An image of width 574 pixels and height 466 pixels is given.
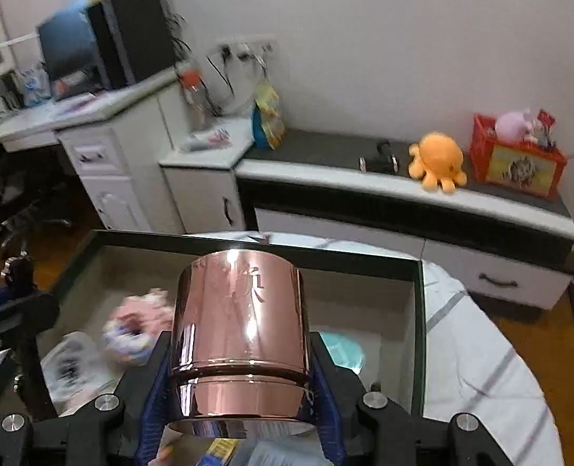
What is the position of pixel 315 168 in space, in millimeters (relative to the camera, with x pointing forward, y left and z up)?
(1023, -92, 204)

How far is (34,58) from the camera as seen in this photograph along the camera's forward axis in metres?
1.372

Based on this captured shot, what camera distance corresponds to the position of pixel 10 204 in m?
1.233

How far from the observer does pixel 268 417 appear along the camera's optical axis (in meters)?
0.071

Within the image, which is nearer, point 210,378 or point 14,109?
point 210,378

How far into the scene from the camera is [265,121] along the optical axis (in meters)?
1.105

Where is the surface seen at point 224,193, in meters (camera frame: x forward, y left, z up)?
(1.125, 0.218, 0.138)

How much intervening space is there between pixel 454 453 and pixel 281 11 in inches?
49.42

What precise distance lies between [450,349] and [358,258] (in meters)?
0.099

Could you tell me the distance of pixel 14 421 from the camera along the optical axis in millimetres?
48

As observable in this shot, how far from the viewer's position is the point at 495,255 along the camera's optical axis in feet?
2.861

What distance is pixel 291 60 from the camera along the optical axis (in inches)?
43.50

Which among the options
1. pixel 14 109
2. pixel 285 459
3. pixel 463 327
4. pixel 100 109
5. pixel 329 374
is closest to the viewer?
pixel 329 374

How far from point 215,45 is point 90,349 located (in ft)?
4.208

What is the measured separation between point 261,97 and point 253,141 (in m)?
0.169

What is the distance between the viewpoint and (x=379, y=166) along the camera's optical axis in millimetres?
967

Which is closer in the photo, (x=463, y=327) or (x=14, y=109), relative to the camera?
(x=463, y=327)

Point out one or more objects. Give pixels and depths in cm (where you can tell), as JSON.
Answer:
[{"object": "shiny rose-gold cylindrical tin", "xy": [239, 315], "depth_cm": 8.8}, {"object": "box", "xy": [260, 249]}, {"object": "round white-covered table", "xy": [482, 363], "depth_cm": 19.5}, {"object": "pink soft toy", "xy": [144, 310], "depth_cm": 22.2}]
